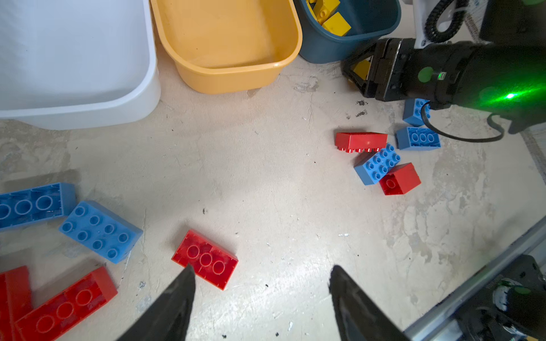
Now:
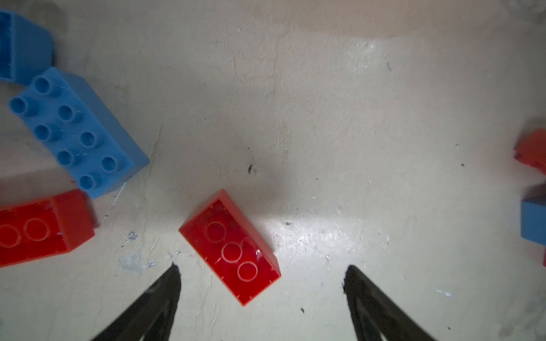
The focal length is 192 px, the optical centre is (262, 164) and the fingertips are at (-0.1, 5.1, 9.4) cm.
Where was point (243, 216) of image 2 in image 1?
[208, 238]
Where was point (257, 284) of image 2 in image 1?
[227, 272]
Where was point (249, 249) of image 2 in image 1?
[215, 253]
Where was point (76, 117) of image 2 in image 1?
[100, 220]
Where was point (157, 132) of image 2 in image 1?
[144, 213]
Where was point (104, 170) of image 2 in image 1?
[121, 242]
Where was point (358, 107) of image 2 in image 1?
[249, 156]
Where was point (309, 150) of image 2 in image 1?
[232, 187]
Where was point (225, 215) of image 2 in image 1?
[196, 238]
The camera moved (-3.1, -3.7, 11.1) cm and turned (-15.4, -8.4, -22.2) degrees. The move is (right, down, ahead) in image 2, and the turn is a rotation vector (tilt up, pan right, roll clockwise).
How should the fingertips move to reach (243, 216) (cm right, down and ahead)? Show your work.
Same point in image 1: (208, 238)
Lens distortion: small
Corrected for the turn = (208, 238) rotated by (15.4, 8.4, 22.2) degrees = (226, 165)
Parallax in y = 165 − 216 = -51 px
Pixels from centre = 165 − 164 = 1 px
Depth = (focal length × move down − pixels from centre × move ahead) / parallax = (192 × (-3.7) − 1 × 11.1) / (-51) = (-710.4 − 11.1) / (-51) = -721.5 / (-51) = 14.1 cm
Right of the camera ≈ -1.4 cm
Down from the camera ≈ 3.5 cm
From the fingertips = (right, down, depth) − fingertips = (-1.4, 3.5, 14.1) − (-0.1, 5.1, 9.4) = (-1.3, -1.6, 4.7) cm
Is that point where the fingertips would close? no
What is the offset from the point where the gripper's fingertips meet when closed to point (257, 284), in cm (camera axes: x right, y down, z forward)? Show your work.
Same point in image 1: (227, 272)
Lens distortion: small
Corrected for the turn = (227, 272) rotated by (15.4, 8.4, 22.2) degrees = (233, 198)
Parallax in y = 198 − 284 = -86 px
Pixels from centre = 198 − 164 = 34 px
Depth = (focal length × move down − pixels from centre × move ahead) / parallax = (192 × (-3.7) − 34 × 11.1) / (-86) = (-710.4 − 377.4) / (-86) = -1087.8 / (-86) = 12.6 cm
Right of the camera ≈ -0.3 cm
Down from the camera ≈ 7.4 cm
From the fingertips = (right, down, depth) − fingertips = (-0.3, 7.4, 12.6) − (-0.1, 5.1, 9.4) = (-0.2, 2.3, 3.2) cm
Is that point where the fingertips would close? no
